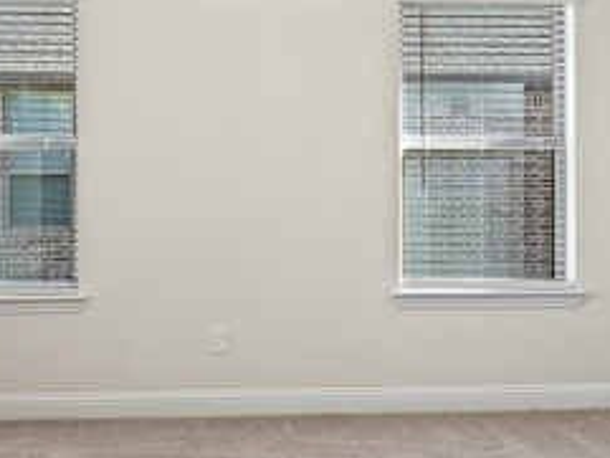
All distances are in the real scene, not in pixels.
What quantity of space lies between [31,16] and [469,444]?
8.84ft

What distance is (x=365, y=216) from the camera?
175 inches

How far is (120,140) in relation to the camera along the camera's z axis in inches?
170

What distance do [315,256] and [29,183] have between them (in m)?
1.36

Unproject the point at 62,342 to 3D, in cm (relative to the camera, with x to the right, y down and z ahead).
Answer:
(-111, 52, 434)

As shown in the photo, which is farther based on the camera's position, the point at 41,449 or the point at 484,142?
the point at 484,142

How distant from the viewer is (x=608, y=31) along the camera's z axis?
14.9ft

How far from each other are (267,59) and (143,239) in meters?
0.99

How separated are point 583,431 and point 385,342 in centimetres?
93

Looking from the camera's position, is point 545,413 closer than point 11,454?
No

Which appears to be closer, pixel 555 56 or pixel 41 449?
pixel 41 449

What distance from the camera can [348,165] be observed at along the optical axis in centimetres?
443

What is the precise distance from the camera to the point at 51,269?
174 inches

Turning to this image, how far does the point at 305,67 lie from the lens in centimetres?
438

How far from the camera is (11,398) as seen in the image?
170 inches

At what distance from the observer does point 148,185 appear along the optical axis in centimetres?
433

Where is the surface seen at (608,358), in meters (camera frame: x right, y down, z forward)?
(1.42, 0.60, 4.62)

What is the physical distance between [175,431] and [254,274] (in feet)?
2.57

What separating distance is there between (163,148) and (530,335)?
6.30 ft

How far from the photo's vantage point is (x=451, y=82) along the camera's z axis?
459cm

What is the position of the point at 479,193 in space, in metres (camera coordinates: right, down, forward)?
(0.83, -0.17, 4.63)
